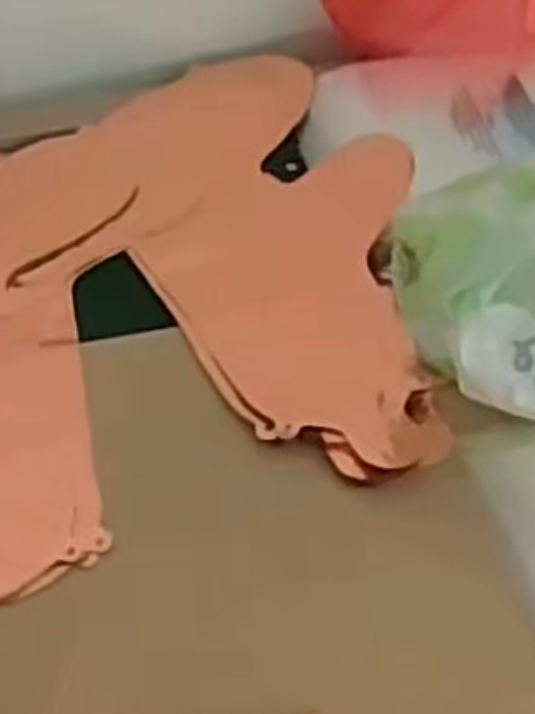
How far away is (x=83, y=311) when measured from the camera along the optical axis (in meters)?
0.732

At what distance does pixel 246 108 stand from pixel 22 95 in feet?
0.612

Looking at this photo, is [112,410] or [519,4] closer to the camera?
[112,410]

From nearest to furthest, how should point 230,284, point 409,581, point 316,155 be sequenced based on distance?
point 409,581, point 230,284, point 316,155

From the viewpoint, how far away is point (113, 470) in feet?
2.050

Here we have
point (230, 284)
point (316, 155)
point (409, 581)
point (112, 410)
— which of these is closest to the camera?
point (409, 581)

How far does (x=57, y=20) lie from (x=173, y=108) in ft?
0.417

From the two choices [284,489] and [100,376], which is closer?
[284,489]

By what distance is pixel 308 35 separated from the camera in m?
0.941

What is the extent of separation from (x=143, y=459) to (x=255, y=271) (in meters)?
0.185

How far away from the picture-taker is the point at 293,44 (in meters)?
0.943

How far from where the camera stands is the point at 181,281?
0.749m

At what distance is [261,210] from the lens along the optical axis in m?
0.797

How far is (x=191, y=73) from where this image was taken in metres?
0.905

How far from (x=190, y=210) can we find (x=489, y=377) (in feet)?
1.007

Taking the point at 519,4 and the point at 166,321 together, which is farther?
the point at 519,4

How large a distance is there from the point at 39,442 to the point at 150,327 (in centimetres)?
11.7

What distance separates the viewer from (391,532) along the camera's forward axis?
59.9cm

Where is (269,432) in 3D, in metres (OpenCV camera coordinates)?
(0.001, 0.044, 0.637)

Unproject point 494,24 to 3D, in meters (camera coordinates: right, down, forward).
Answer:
(0.177, -0.263, 0.899)

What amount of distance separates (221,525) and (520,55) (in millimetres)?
489

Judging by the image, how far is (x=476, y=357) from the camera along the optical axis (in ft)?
1.872

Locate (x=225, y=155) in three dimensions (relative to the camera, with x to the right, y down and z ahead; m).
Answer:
(-0.033, -0.153, 0.842)
